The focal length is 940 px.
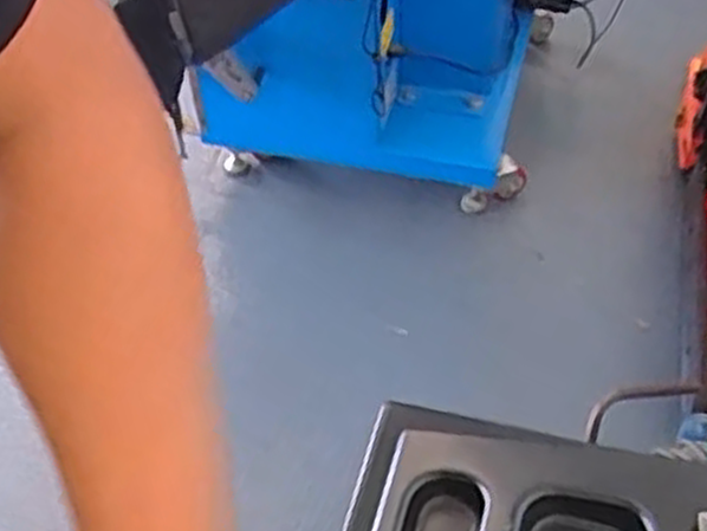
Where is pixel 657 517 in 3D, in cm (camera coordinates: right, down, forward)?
(17.1, 14.2, 51.9)

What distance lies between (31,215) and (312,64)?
119.8cm

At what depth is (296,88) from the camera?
60.92 inches

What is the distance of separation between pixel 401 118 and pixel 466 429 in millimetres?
1190

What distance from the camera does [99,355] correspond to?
0.340 meters

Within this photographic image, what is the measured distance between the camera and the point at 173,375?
345 mm

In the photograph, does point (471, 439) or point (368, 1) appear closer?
point (471, 439)

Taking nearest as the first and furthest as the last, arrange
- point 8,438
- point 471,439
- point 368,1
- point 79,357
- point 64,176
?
point 64,176
point 79,357
point 471,439
point 368,1
point 8,438

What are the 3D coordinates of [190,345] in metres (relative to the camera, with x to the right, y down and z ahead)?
(-0.059, 0.029, 0.342)

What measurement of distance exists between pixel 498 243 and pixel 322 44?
0.519m

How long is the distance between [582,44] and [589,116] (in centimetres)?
15.8

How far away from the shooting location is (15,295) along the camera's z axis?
332 millimetres

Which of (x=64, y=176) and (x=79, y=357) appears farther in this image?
(x=79, y=357)

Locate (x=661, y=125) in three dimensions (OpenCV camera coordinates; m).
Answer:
(0.591, -0.267, 1.792)

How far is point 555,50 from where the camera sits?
201.1 cm

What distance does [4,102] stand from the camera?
0.958ft

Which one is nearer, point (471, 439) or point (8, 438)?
point (471, 439)

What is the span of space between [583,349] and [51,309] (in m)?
1.357

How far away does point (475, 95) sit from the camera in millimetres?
1708

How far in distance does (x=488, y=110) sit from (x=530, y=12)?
0.283 m

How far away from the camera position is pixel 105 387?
13.58 inches

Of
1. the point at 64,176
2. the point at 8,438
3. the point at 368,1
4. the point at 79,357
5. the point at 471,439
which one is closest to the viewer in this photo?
the point at 64,176

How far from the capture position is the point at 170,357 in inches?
13.46
